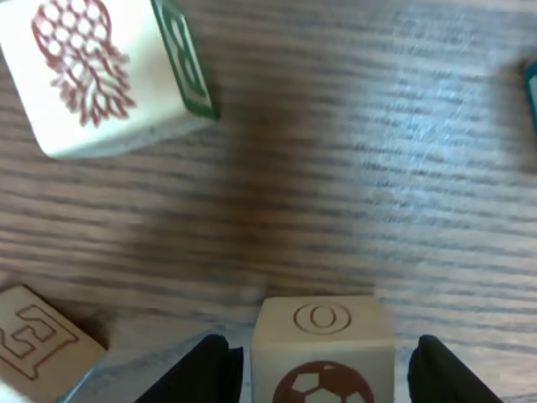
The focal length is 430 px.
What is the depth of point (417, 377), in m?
0.090
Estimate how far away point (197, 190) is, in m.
0.114
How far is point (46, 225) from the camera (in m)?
0.116
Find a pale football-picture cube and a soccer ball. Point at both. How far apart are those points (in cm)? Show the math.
Pale football-picture cube: pixel (323, 341), depth ≈ 9.0 cm
Soccer ball: pixel (323, 401), depth ≈ 8.9 cm
Offset in the image plane ≈ 1.2 cm
Depth offset = 9.0 - 8.9 = 0.1 cm
Total distance = sqrt(offset in the image plane^2 + depth offset^2) = sqrt(1.2^2 + 0.1^2) = 1.2 cm
